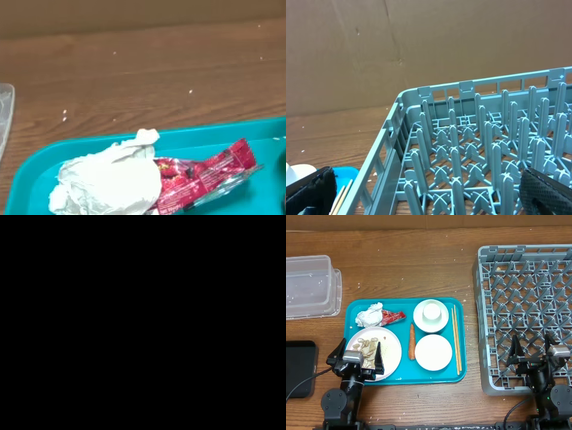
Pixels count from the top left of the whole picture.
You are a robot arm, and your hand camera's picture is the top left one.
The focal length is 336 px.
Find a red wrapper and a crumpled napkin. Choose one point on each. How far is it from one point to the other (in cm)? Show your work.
Red wrapper: pixel (202, 179), depth ≈ 27.9 cm
Crumpled napkin: pixel (106, 185), depth ≈ 25.4 cm
Gap in the image plane ≈ 7.7 cm
Depth gap = 27.9 - 25.4 = 2.5 cm
Distance = √(gap in the image plane² + depth gap²) = √(7.7² + 2.5²) = 8.1 cm
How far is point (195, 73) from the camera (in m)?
0.48
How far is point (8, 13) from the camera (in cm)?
58.0
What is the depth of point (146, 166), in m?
0.28
